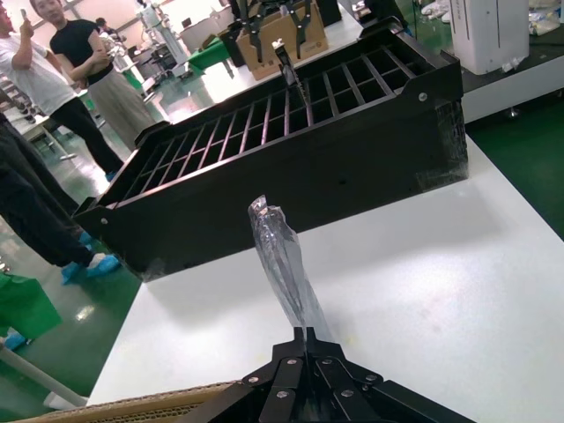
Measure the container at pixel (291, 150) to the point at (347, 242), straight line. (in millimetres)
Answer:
Best guess: 149 mm.
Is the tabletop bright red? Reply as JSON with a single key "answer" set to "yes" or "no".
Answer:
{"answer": "no"}
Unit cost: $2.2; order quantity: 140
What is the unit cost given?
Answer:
The unit cost is $2.2.
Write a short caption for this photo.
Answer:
A black robot gripper holds a clear plastic wrapper over a white table in a busy workspace.
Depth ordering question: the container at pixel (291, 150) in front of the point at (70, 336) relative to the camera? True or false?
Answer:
true
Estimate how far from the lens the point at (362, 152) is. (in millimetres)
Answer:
Its depth is about 451 mm.
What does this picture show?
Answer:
A black gripper is holding a piece of clear plastic in front of a long black slotted rack on a white table, with people standing on a green floor in the background.
